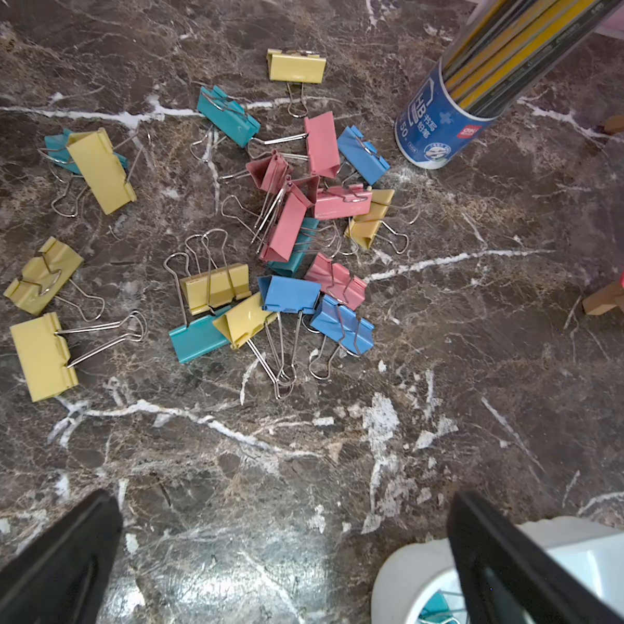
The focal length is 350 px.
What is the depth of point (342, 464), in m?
0.28
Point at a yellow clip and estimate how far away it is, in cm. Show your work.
Pixel: (88, 146)
Edges: (84, 177), (118, 159)
Apparent size = √((118 - 84)² + (177 - 159)²) = 38 px
Physical size ≈ 2.6 cm
Distance from the camera = focal length · physical size / apparent size = 350 · 2.6 / 38 = 23.9 cm
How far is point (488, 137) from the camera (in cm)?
37.2
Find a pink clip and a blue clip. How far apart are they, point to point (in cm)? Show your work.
Pink clip: at (320, 126), depth ≈ 31.5 cm
Blue clip: at (359, 150), depth ≈ 31.9 cm
Difference in the image plane ≈ 4.0 cm
Depth difference = 31.9 - 31.5 = 0.4 cm
Distance = √(difference in the image plane² + depth difference²) = √(4.0² + 0.4²) = 4.0 cm
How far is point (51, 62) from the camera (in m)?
0.29
